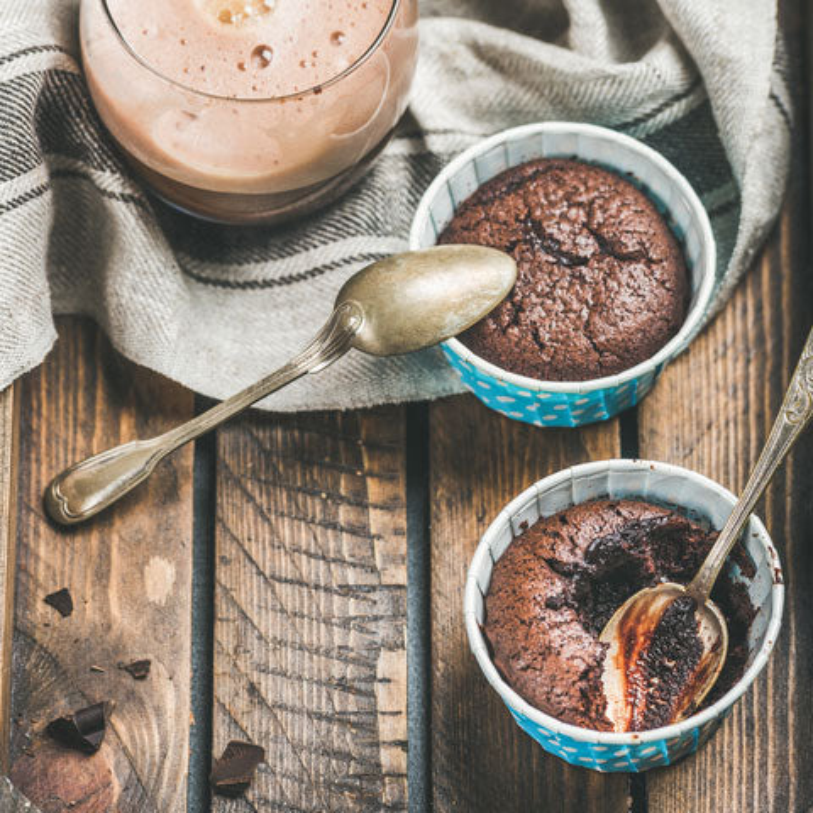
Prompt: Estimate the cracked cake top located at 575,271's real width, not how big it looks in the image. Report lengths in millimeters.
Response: 56

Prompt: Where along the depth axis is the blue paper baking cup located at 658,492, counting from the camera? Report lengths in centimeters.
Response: 47.5

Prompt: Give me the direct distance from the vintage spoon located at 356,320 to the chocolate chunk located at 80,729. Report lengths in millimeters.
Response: 119

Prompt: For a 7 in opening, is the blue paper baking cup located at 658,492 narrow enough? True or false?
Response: true

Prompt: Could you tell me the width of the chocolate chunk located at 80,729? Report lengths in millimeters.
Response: 10

